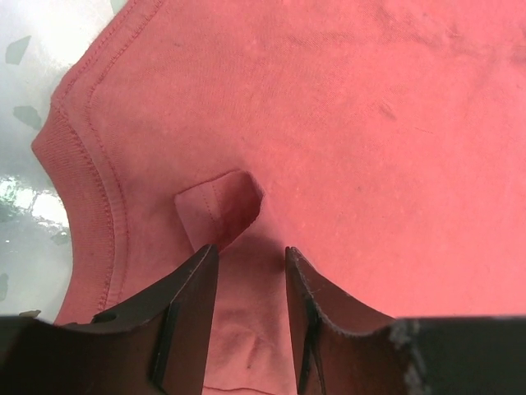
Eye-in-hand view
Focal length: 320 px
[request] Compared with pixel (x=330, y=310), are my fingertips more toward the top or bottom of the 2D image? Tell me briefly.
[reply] The fingertips are closer to the top edge than pixel (x=330, y=310).
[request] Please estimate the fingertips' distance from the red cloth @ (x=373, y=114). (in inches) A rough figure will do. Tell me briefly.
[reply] I'd put it at 4 inches.
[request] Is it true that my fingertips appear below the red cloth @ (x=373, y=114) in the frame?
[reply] Yes.
